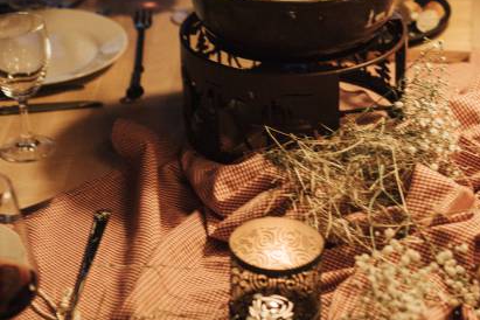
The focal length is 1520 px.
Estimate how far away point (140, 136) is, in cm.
160.7
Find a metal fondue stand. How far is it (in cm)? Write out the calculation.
Location: (278, 89)
Edge pixels: (185, 105), (404, 68)
Apparent size = √((404 - 185)² + (105 - 68)²) = 222 px
Physical size ≈ 22.8 cm
Depth = focal length · physical size / apparent size = 1520 · 22.8 / 222 = 156.1 cm
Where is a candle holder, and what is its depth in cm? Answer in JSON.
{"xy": [275, 283], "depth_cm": 131.3}
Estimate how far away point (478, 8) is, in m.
1.996
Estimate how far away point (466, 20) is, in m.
1.910
